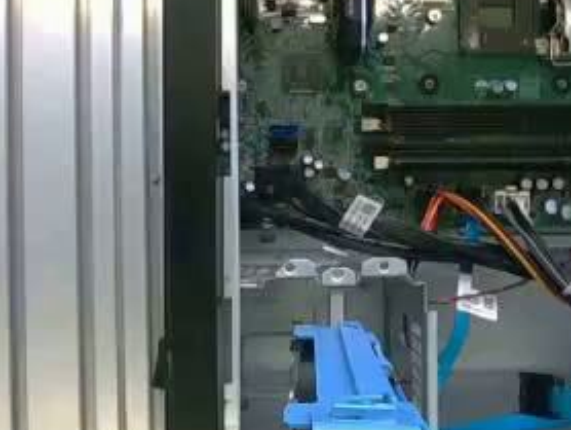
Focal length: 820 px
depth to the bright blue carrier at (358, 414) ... 13.9 centimeters
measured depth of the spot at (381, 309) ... 33.1 centimeters
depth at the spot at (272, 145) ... 44.7 centimeters
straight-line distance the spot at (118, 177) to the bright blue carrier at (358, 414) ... 35.9 centimeters
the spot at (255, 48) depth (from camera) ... 45.2 centimeters
